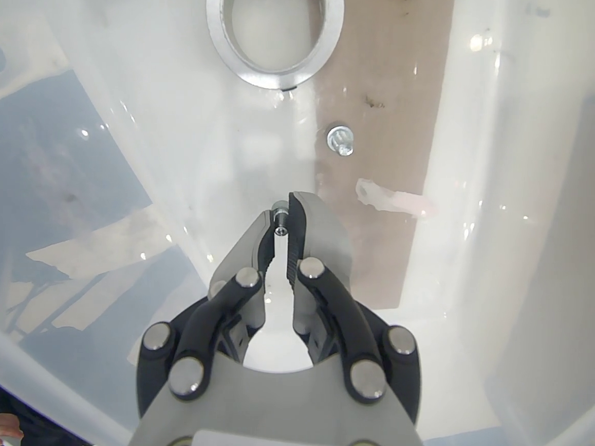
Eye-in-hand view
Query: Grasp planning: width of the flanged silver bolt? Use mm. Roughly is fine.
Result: 13 mm
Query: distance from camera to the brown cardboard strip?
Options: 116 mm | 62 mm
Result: 116 mm
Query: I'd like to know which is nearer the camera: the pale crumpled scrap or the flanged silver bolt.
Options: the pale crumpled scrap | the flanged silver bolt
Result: the flanged silver bolt
